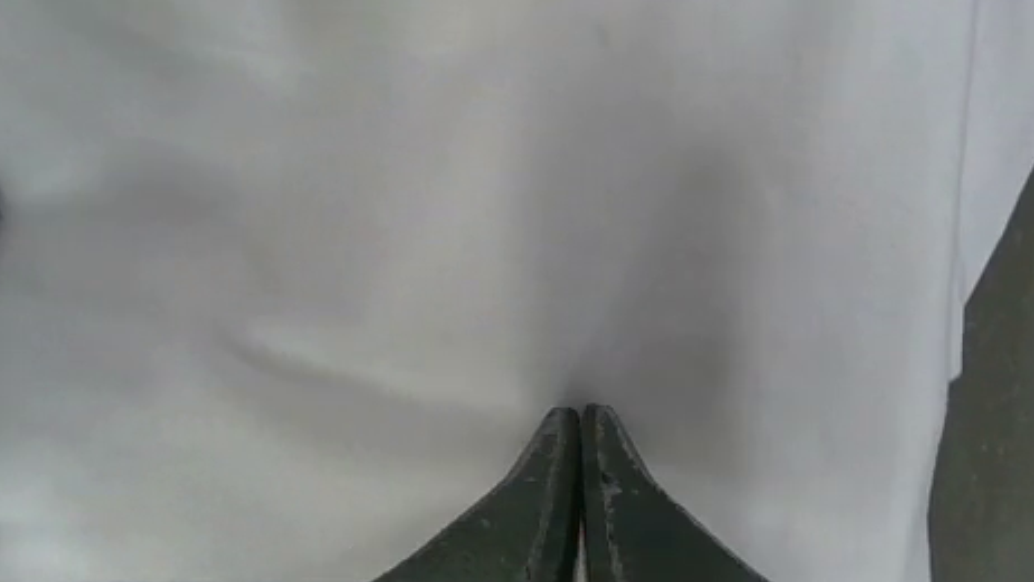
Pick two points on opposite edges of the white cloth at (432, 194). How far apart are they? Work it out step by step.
True span ≈ 17.4 cm
Edge pixels: (5, 194), (1014, 194)
Apparent span = 1014 - 5 = 1009 px
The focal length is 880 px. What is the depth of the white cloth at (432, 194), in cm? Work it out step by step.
Depth = focal length · true span / apparent span = 880 · 17.4 / 1009 = 15.2 cm
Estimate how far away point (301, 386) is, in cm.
15.7
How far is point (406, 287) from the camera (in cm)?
15.0
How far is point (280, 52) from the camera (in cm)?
14.3
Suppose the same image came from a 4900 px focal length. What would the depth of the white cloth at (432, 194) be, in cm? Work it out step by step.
Depth = focal length · true span / apparent span = 4900 · 17.4 / 1009 = 84.5 cm
